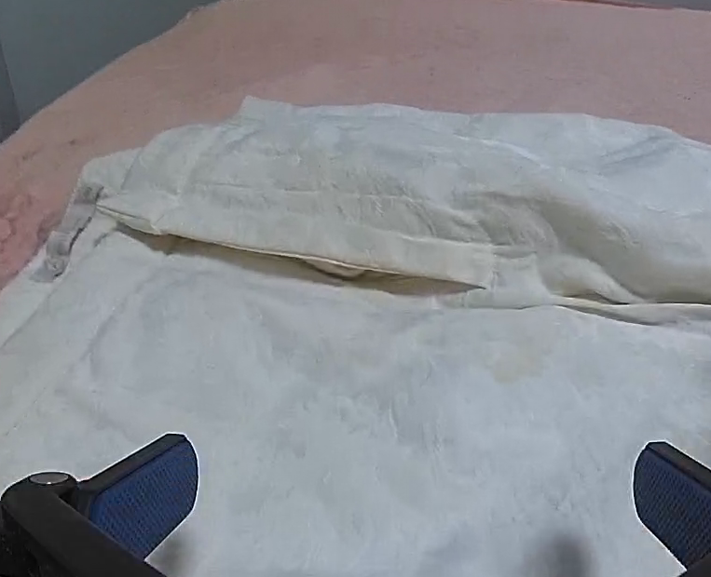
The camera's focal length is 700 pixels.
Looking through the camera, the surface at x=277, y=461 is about 0.198 meters away.
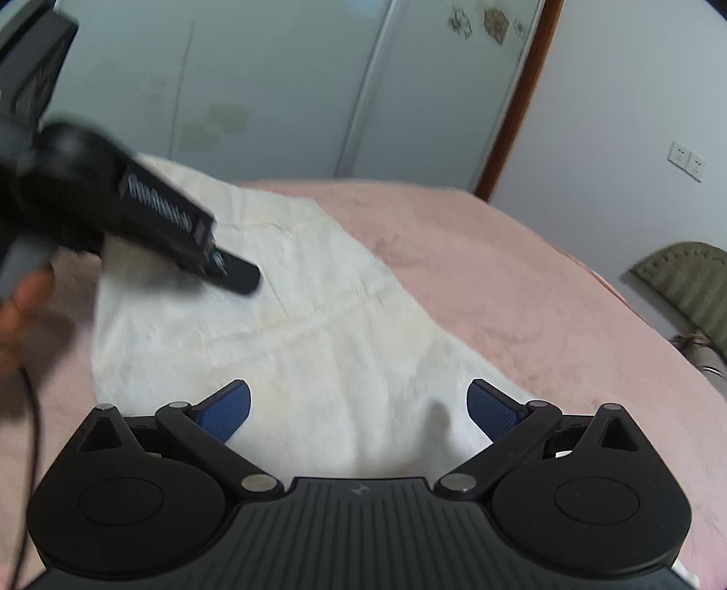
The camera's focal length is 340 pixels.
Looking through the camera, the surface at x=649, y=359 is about 0.347 meters away.
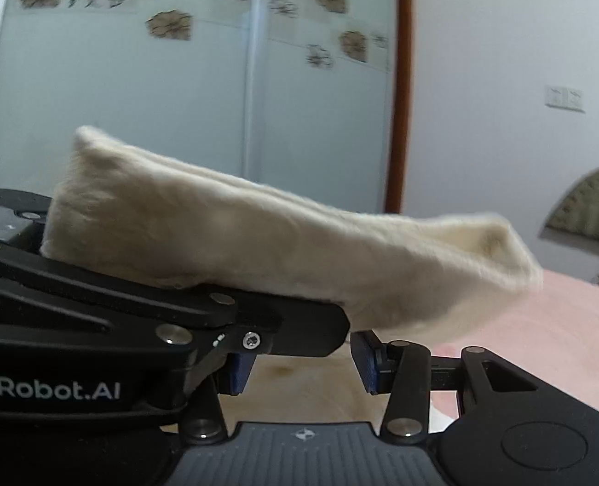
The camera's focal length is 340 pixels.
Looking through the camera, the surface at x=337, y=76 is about 1.165 meters away.
